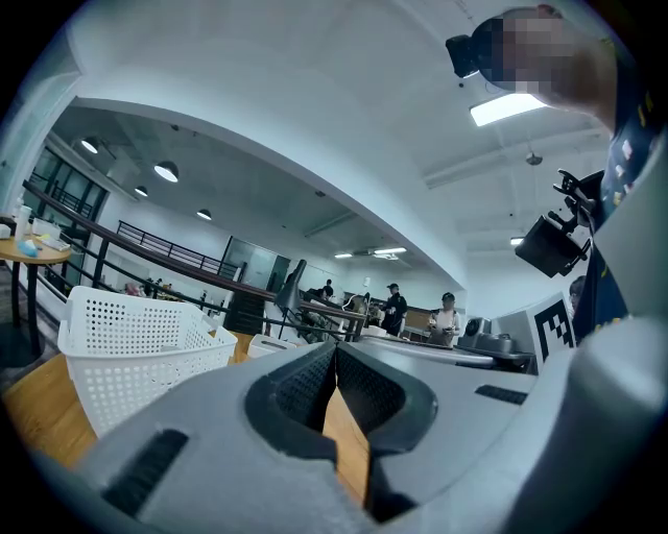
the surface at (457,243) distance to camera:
10.3 feet
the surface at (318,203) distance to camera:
13.2 feet
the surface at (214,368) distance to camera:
0.8 feet
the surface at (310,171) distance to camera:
4.3 feet
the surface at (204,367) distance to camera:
0.7 feet
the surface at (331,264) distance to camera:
21.5 feet
